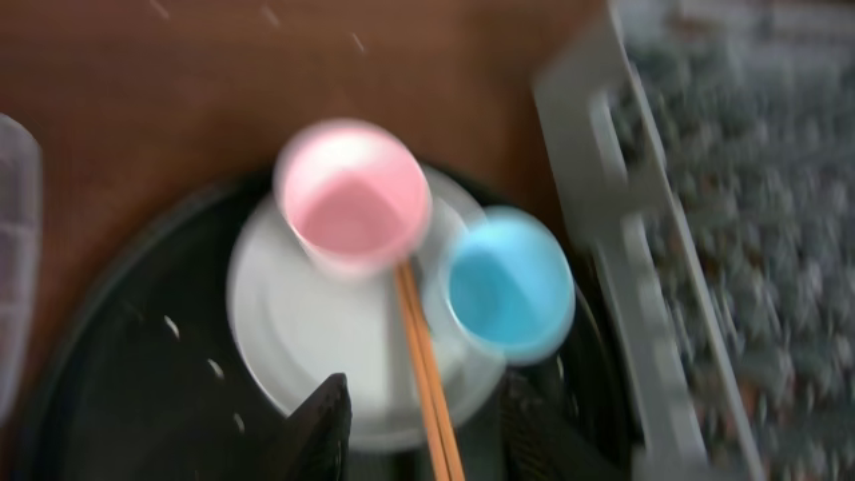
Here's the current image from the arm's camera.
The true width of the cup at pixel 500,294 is 79 millimeters.
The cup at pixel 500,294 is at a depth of 275 millimeters.
